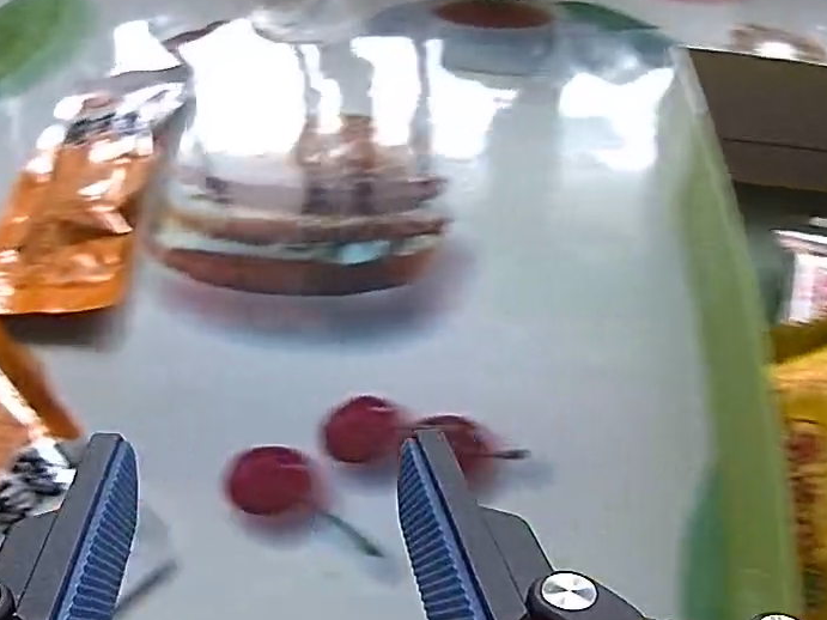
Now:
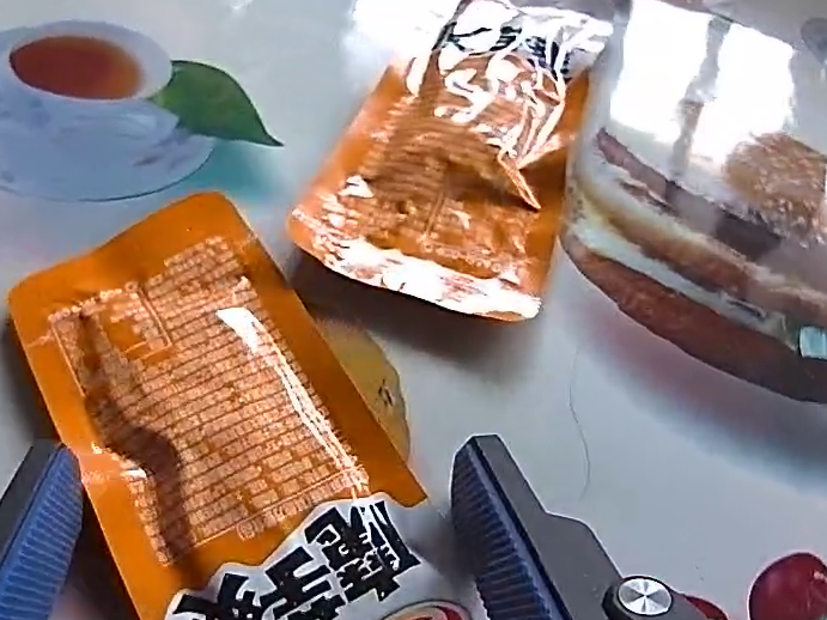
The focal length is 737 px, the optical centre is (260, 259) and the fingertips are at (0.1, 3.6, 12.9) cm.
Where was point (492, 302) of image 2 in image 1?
[92, 300]
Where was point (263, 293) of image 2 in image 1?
out of view
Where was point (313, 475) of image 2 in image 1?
[11, 433]
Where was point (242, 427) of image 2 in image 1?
out of view
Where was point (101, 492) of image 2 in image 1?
out of view
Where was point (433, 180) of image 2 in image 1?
[54, 236]
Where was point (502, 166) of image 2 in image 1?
[97, 213]
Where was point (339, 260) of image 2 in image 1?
out of view
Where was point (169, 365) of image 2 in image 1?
out of view
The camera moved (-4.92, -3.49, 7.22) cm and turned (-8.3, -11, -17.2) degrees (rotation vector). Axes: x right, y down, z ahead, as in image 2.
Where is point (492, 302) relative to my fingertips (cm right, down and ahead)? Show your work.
Same point in image 1: (92, 300)
Lens distortion: small
Without the rotation = (92, 300) rotated by (8.3, 11, 17.2) degrees = (245, 165)
Shift in x = 245 - 492 = -247 px
Pixels from centre = 245 - 260 = -15 px
Depth = (focal length × move right - pixels from centre × move ahead) / shift = (737 × (-4.92) - (-15) × 7.22) / (-247) = (-3626.04 - (-108.3)) / (-247) = -3517.74 / (-247) = 14.2 cm
Right of the camera ≈ 4.7 cm
Down from the camera ≈ 0.9 cm
From the fingertips = (right, down, depth) - fingertips = (4.7, 0.9, 14.2) - (0.1, 3.6, 12.9) = (4.6, -2.7, 1.3) cm
Between the fingers? no
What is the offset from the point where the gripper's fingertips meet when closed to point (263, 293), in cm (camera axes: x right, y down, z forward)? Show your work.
Same point in image 1: out of view, so can't triangulate
Depth ≈ 14.5 cm
Right of the camera = (x - centre x) × depth / focal length = (263 - 260) × 14.5 / 737 = 0.1 cm
Down from the camera = (y - centre y) × depth / focal length = (293 - 259) × 14.5 / 737 = 0.7 cm
From the fingertips = (right, down, depth) - fingertips = (0.1, 0.7, 14.5) - (0.1, 3.6, 12.9) = (0.0, -2.9, 1.6) cm
Between the fingers? no
